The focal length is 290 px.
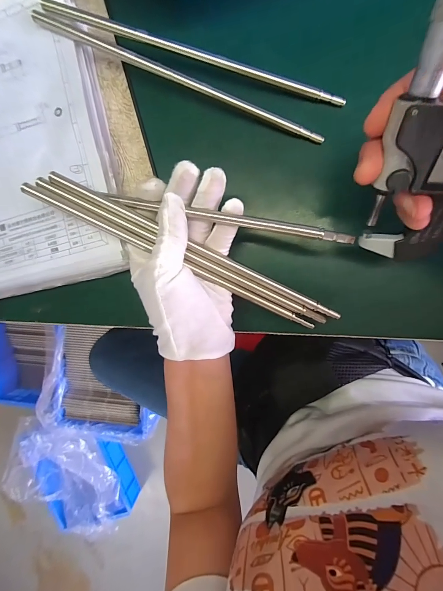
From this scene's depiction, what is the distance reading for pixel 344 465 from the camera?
0.23 meters

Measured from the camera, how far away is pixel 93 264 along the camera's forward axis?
0.825 feet

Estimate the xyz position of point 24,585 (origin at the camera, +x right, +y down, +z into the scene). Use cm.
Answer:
(-76.9, 113.2, 114.6)

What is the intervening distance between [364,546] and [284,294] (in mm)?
169

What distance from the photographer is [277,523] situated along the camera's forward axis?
22.1 centimetres

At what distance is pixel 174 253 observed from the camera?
203 millimetres

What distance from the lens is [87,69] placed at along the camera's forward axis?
9.32 inches

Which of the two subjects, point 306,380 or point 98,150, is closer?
point 98,150

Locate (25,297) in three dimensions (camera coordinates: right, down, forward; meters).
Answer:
(-0.189, 0.002, 0.283)

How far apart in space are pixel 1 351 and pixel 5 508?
2.372ft

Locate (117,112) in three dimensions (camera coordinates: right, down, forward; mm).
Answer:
(-89, -156, 251)

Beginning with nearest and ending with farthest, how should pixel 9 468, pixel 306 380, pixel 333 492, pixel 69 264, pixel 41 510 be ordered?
pixel 333 492
pixel 69 264
pixel 306 380
pixel 9 468
pixel 41 510

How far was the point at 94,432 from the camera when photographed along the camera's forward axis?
867 mm

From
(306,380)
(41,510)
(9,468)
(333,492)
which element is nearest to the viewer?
(333,492)

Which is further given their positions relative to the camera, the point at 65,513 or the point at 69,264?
the point at 65,513

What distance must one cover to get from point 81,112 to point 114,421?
888mm

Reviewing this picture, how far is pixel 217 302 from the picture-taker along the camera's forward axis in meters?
0.22

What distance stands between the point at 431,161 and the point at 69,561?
1643mm

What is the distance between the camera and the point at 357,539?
188mm

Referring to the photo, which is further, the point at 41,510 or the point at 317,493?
the point at 41,510

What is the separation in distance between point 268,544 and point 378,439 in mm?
112

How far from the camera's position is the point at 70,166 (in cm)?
23.8

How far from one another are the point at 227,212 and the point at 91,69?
17.3 centimetres
